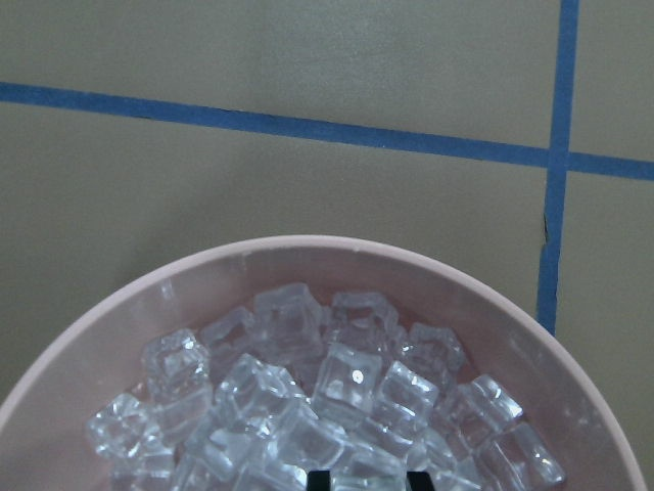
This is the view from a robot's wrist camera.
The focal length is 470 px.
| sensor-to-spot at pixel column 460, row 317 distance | 16.5 centimeters. |
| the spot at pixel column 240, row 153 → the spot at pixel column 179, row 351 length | 10.4 centimeters. |
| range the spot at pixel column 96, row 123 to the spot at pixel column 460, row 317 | 19.8 centimeters. |
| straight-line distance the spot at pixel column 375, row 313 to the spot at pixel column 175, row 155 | 13.0 centimeters. |
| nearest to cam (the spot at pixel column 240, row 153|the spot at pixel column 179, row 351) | The spot at pixel column 179, row 351. |
